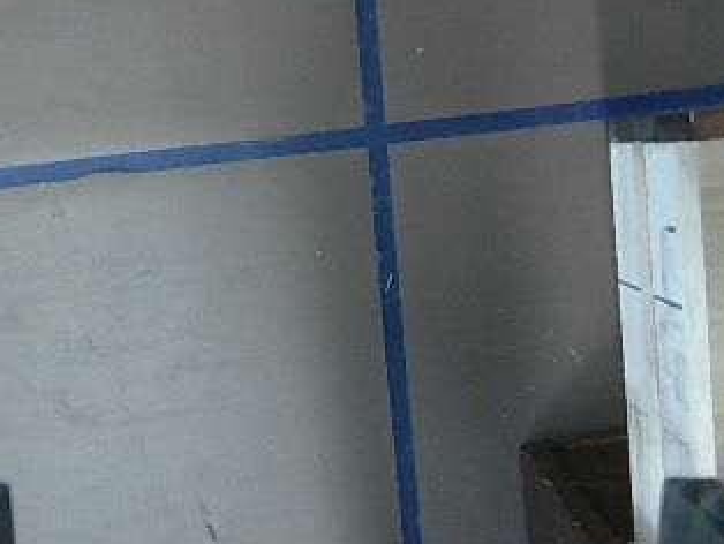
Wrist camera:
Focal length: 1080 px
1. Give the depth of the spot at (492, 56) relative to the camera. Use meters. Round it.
0.52 m
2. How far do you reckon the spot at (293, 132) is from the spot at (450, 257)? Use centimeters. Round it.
10 cm
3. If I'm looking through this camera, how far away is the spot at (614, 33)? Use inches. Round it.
21 in
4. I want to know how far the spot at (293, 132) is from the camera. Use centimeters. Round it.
51 cm
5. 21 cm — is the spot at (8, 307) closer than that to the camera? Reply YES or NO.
NO
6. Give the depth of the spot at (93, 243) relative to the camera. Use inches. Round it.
20 in
